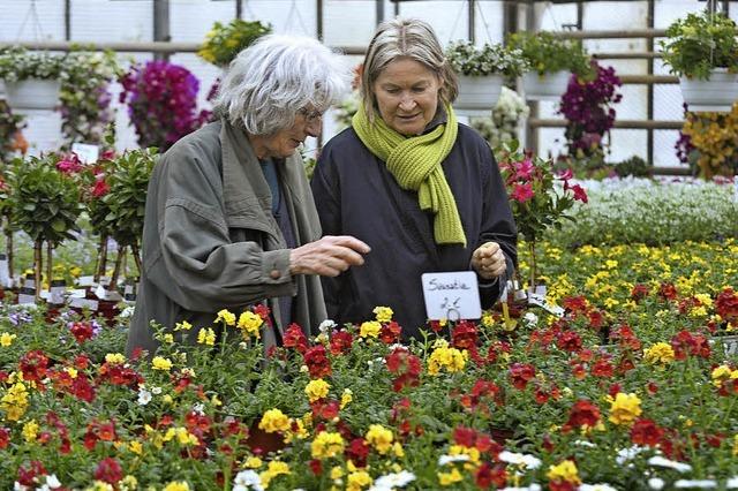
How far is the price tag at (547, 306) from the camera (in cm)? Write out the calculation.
Edges: (527, 296), (564, 312)
Actual span ≈ 12.0 cm
Span in pixels = √((564 - 527)² + (312 - 296)²) = 40 px
Focal length ≈ 2740 px
Distance from the camera = focal length × actual span / span in pixels = 2740 × 12.0 / 40 = 822.0 cm
